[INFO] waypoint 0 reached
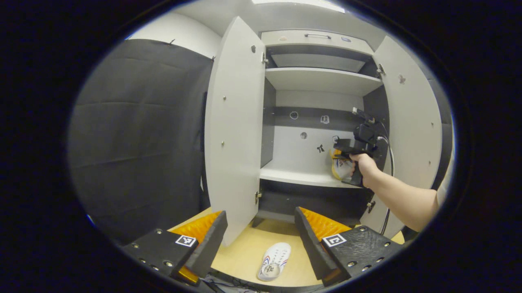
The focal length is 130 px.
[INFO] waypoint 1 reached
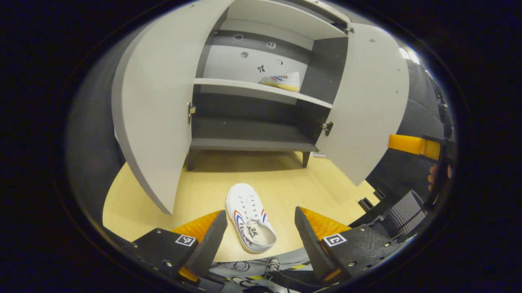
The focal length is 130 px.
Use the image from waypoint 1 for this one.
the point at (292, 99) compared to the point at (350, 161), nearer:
The point at (350, 161).
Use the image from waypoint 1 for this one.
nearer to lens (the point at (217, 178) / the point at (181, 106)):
The point at (181, 106).
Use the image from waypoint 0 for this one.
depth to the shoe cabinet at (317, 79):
45.3 cm.
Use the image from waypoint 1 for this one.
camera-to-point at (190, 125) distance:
34.6 cm.
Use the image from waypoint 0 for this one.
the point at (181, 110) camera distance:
84.7 cm.
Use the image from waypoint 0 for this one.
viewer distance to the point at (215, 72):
20.5 cm.
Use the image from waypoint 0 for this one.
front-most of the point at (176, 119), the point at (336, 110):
The point at (336, 110).
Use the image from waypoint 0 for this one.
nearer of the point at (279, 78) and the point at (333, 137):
The point at (279, 78).
